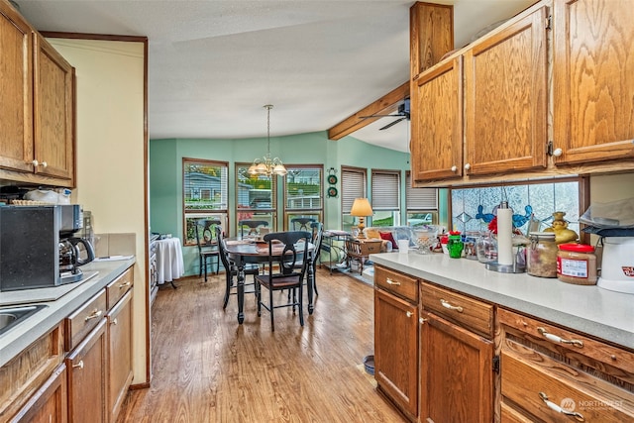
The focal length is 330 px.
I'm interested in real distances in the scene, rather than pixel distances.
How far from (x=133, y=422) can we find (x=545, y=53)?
2804 millimetres

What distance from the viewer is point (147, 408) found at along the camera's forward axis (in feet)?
6.61

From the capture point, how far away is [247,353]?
108 inches

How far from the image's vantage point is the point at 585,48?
1.26 metres

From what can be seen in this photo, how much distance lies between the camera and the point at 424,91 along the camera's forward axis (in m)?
2.18

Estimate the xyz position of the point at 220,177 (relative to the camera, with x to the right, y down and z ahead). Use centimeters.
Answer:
(-176, -61, 603)

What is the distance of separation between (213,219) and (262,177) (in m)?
1.19

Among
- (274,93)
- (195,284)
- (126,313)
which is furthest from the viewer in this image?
(195,284)

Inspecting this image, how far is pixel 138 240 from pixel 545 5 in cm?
257

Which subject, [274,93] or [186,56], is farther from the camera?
[274,93]

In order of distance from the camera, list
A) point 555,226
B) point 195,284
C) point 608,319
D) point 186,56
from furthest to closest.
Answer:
point 195,284 > point 186,56 > point 555,226 > point 608,319

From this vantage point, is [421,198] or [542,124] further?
[421,198]

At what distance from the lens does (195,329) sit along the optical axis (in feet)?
10.7

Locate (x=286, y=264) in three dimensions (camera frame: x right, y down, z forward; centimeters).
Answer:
(-33, 58, 359)

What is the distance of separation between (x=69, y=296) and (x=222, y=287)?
3.73 meters

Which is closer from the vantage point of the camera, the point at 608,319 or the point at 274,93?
the point at 608,319

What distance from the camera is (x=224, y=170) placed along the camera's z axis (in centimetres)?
605

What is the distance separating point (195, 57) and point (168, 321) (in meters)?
2.60

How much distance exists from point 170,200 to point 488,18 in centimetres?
493

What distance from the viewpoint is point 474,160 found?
1.79 metres

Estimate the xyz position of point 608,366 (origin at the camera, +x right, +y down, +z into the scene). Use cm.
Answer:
(82, 44, 93)

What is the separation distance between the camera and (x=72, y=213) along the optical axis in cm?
160

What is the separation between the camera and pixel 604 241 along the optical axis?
1.31 meters
